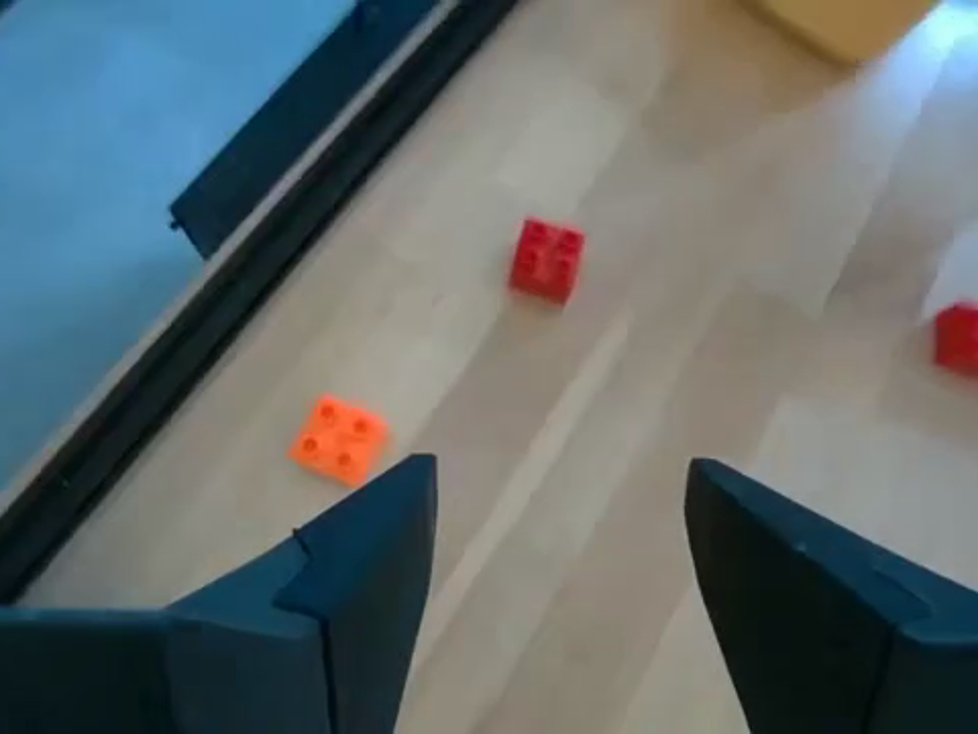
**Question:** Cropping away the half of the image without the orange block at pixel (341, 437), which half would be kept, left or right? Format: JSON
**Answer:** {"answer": "left"}

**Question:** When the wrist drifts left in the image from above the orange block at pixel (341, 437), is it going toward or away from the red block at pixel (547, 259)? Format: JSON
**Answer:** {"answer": "away from"}

